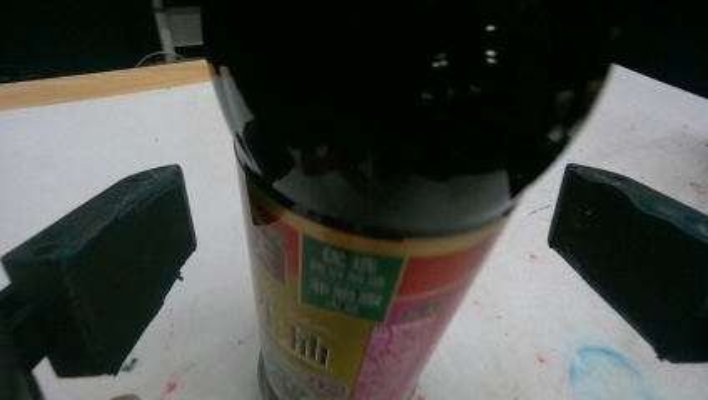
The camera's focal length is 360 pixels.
- distance from the surface at column 117, row 172 to the surface at column 176, row 305: 0.138 m
- the surface at column 176, row 305 observed depth: 0.210 m
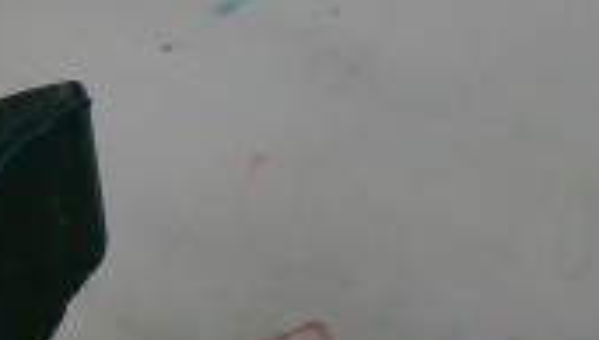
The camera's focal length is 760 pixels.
- distance from the surface at column 394, row 310 to the surface at column 583, row 240: 0.041 m
- the surface at column 394, row 310 observed depth: 0.145 m
